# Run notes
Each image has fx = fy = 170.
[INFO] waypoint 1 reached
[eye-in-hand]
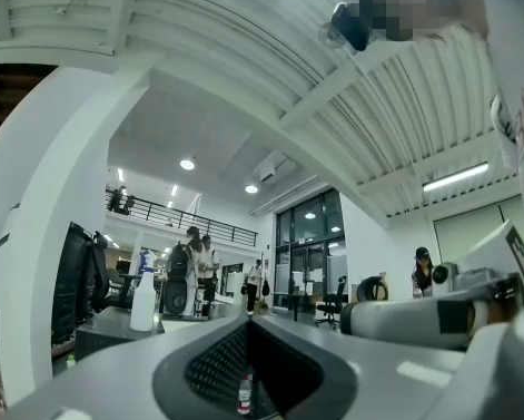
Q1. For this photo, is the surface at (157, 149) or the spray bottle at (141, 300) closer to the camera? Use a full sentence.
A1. Checking the surface at (157, 149) against the spray bottle at (141, 300), the one with less depth is the spray bottle at (141, 300).

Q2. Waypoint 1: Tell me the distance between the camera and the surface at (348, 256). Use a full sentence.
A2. The estimated depth of the surface at (348, 256) from the camera is 14.0ft.

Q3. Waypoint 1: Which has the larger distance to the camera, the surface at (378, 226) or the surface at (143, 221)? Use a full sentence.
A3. Of the surface at (378, 226) and the surface at (143, 221), the one farther from the camera is the surface at (143, 221).

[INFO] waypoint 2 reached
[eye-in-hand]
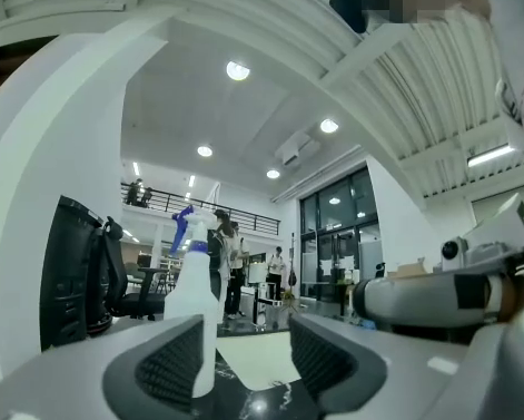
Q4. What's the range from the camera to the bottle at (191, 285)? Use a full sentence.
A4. The scene depth at the bottle at (191, 285) is 0.6ft.

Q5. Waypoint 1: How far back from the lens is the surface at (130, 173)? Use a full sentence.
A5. As far as I can tell, the surface at (130, 173) is 19.9ft from the camera.

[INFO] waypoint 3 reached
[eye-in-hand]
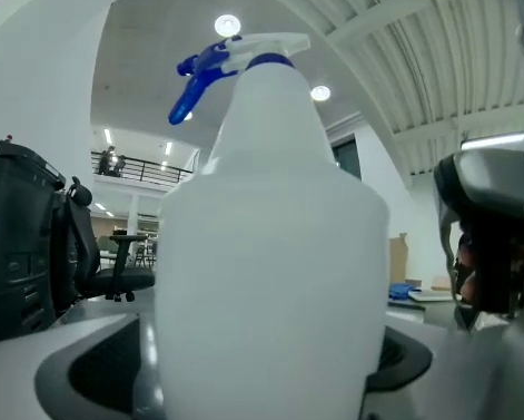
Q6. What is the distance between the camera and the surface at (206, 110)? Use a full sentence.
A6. The camera sees the surface at (206, 110) at a depth of 16.9ft.

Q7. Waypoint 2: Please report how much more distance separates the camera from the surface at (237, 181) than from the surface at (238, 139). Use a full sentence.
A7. The depth of the surface at (237, 181) minus the depth of the surface at (238, 139) comes out to 5.0ft.

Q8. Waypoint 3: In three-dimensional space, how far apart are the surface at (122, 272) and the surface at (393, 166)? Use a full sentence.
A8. The surface at (393, 166) lies at a distance from the surface at (122, 272) of about 17.4ft.

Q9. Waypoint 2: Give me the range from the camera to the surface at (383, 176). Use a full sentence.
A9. The camera sees the surface at (383, 176) at a depth of 13.7ft.

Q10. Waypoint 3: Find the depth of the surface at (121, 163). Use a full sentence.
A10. The surface at (121, 163) appears at a camera distance of 15.0ft.

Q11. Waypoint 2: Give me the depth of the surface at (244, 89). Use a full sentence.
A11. The scene depth at the surface at (244, 89) is 13.4ft.

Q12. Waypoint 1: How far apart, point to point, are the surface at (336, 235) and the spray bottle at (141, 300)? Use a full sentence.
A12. The real-world distance between the surface at (336, 235) and the spray bottle at (141, 300) is approximately 18.0ft.

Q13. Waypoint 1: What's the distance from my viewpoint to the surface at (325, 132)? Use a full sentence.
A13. Looking through the camera, the surface at (325, 132) is about 6.3ft away.

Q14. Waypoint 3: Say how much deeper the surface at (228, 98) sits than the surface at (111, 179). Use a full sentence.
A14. The surface at (228, 98) is farther from the camera than the surface at (111, 179) by 3.0ft.

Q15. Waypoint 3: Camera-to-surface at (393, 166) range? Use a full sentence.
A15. The surface at (393, 166) sits 12.1ft from the camera.

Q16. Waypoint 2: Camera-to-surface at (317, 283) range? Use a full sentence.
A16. The scene depth at the surface at (317, 283) is 17.8ft.

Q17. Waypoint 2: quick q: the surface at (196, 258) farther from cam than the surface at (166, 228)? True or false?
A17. false

